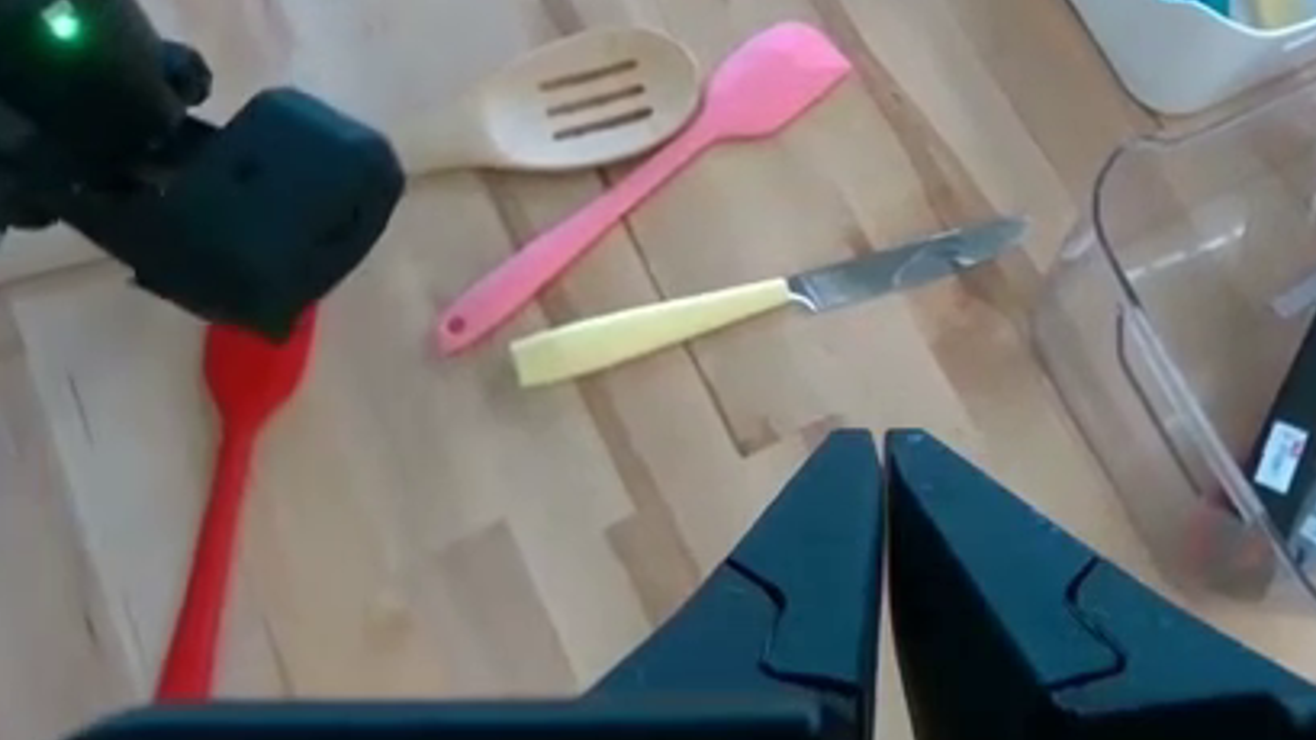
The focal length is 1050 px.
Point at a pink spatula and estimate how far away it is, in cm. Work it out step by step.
Pixel: (786, 69)
Endpoints: (446, 352), (824, 37)
Span in pixels = √((824 − 446)² + (352 − 37)²) = 492 px
Actual span ≈ 20.7 cm
Depth = focal length × actual span / span in pixels = 1050 × 20.7 / 492 = 44.2 cm
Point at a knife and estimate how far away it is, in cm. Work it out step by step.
Pixel: (600, 342)
Endpoints: (515, 366), (1025, 230)
Span in pixels = √((1025 − 515)² + (366 − 230)²) = 528 px
Actual span ≈ 21.4 cm
Depth = focal length × actual span / span in pixels = 1050 × 21.4 / 528 = 42.6 cm
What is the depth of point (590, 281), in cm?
41.7
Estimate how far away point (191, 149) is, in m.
0.29
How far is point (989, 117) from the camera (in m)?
0.46
